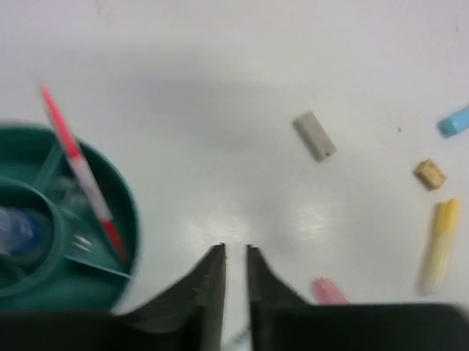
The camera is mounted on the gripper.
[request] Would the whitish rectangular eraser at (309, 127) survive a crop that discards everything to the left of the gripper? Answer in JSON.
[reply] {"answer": "yes"}
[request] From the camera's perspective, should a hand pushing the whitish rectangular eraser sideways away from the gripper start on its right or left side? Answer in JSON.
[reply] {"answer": "left"}
